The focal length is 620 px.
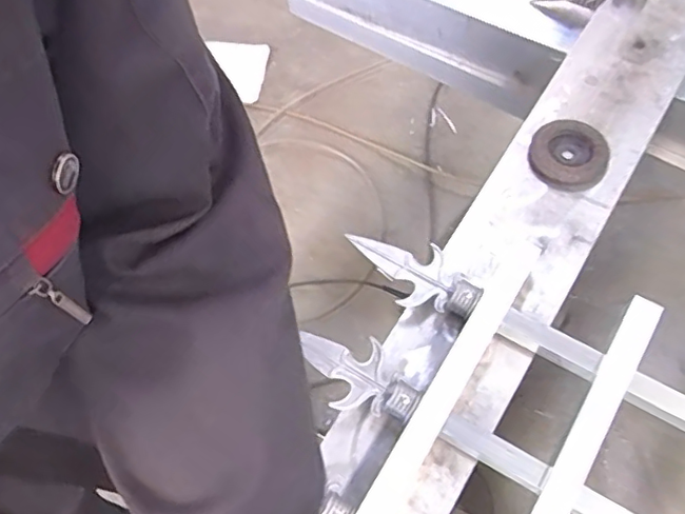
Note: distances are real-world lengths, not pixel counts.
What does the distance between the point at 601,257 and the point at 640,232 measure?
10.0cm

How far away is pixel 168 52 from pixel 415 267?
44.5cm

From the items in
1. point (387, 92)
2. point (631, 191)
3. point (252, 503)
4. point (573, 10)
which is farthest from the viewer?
point (387, 92)

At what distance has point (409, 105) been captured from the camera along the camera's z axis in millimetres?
1552

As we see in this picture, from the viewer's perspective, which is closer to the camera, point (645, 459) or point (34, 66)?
point (34, 66)

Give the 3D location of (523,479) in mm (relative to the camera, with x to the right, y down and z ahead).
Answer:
(174, 214, 579)

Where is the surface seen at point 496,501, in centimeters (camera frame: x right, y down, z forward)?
(28.7, 45.5, 111.3)

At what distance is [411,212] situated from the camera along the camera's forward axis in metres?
1.53

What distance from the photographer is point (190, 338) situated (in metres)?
0.34

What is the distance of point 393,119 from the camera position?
156.8 cm

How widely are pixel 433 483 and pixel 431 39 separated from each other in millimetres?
687

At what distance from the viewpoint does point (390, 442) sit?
630 millimetres

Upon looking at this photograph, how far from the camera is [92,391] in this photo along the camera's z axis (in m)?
0.35

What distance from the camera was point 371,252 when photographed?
0.69 m

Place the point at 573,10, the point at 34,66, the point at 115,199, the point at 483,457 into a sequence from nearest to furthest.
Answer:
the point at 34,66, the point at 115,199, the point at 483,457, the point at 573,10

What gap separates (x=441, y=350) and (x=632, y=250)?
2.751ft

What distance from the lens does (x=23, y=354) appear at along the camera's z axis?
0.25 meters

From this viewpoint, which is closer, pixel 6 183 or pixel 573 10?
pixel 6 183

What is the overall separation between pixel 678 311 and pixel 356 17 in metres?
0.89

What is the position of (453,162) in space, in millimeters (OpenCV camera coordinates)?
(275, -230, 1549)

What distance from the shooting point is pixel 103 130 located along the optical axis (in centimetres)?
27.6

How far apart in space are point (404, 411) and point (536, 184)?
1.070 ft

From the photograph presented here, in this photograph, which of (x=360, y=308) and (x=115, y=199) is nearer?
(x=115, y=199)
